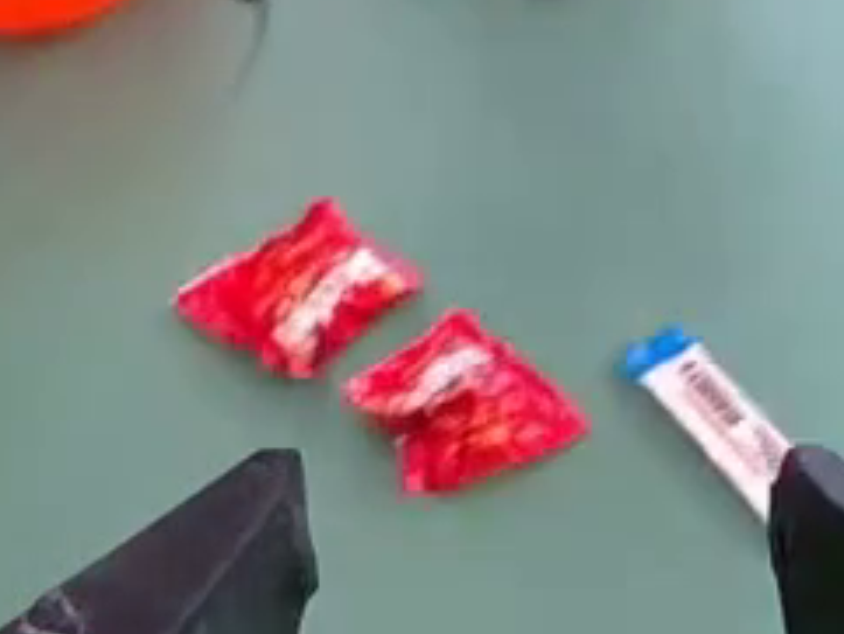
Operator: For my lab report, what is the width of the red candy located at (453, 394)?
Robot: 6.2 cm
Operator: Range to the red candy located at (453, 394)?
Robot: 42.6 cm
